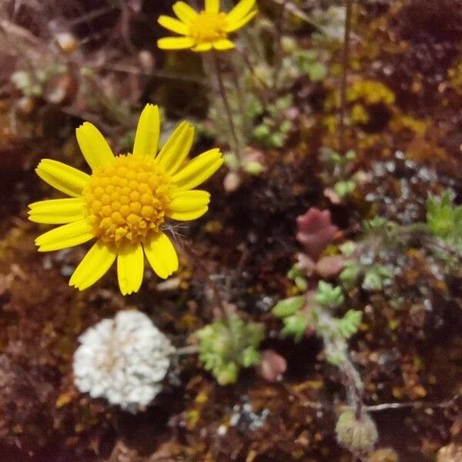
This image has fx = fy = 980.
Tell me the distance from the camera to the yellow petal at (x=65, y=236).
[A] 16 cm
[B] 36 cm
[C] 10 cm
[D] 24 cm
[C]
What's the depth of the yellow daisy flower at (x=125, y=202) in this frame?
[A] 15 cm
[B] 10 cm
[B]
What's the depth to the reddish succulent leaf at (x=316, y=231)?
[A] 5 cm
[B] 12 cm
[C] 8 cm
[B]
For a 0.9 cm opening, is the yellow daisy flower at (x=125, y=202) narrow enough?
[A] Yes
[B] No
[B]
